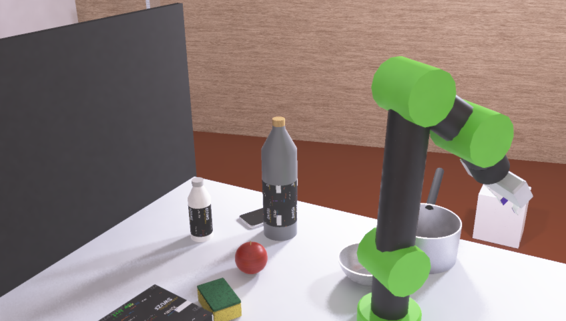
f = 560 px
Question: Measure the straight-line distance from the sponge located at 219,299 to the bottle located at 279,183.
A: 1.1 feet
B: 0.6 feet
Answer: A

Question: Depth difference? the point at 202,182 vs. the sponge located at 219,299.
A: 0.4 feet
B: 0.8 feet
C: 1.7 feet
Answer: B

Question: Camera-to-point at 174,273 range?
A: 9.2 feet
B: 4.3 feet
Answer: B

